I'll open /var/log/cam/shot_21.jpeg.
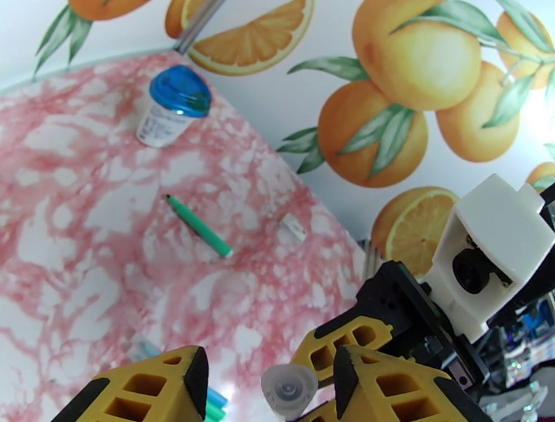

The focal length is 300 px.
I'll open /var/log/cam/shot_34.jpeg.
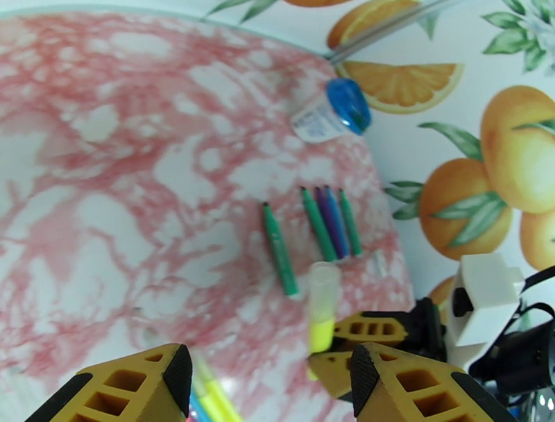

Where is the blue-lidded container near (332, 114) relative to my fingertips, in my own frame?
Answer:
The move is 0.087 m right, 0.029 m up and 0.361 m forward.
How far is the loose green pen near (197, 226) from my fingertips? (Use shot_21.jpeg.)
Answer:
My estimate: 0.323 m.
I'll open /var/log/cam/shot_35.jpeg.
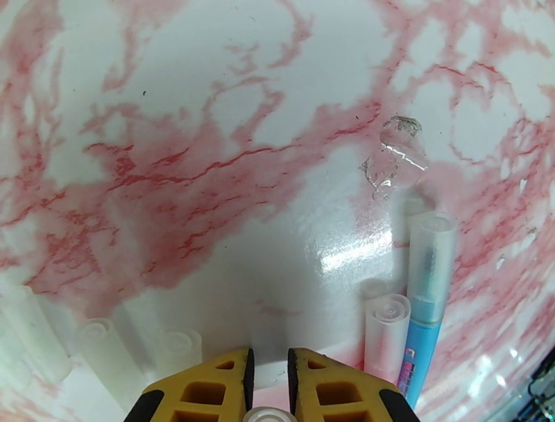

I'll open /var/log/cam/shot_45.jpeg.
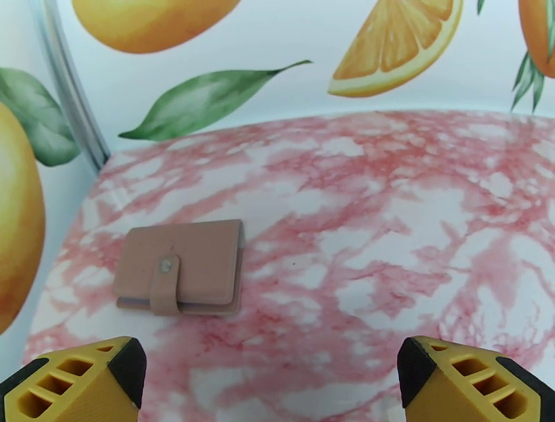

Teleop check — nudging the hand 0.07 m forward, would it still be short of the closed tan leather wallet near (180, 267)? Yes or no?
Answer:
Yes
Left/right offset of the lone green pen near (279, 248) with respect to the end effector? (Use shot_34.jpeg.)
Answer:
My estimate is 0.009 m right.
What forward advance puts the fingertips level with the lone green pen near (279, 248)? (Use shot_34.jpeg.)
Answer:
0.239 m or so.
